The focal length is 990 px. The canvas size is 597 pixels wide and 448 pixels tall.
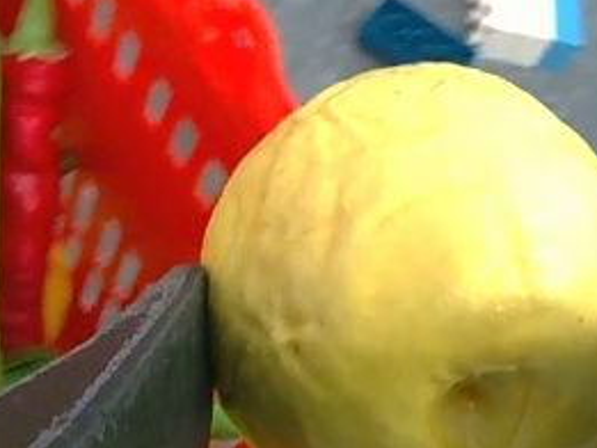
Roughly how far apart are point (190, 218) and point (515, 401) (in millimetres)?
203

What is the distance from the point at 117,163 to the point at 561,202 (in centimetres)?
24.1

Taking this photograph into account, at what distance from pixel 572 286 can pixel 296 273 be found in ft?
0.11

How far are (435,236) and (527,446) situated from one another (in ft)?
0.10

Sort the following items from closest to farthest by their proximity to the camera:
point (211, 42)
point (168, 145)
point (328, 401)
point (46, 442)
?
point (46, 442)
point (328, 401)
point (211, 42)
point (168, 145)

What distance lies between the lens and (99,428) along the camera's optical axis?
9.5 cm

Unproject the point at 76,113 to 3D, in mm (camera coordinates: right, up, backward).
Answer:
(-74, 38, -351)

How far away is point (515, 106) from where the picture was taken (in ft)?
0.45

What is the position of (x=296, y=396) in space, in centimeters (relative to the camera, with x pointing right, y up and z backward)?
(0.0, -2.1, -12.5)

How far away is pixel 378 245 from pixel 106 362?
0.03 metres

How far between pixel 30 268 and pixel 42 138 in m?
0.04

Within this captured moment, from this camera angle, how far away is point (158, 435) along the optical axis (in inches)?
4.43

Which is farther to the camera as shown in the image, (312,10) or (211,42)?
(312,10)

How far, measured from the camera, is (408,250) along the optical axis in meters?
0.12

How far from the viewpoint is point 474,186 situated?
0.401ft

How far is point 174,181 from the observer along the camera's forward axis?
0.32 meters

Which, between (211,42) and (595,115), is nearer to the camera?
(211,42)

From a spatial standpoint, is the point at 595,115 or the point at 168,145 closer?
the point at 168,145

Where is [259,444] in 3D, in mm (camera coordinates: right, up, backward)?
(-5, -29, -136)

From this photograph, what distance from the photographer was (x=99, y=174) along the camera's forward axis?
36.5 centimetres

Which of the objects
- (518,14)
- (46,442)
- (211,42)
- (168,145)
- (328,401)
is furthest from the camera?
(518,14)

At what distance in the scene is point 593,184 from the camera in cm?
12.8

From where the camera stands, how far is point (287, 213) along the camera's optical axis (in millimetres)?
129
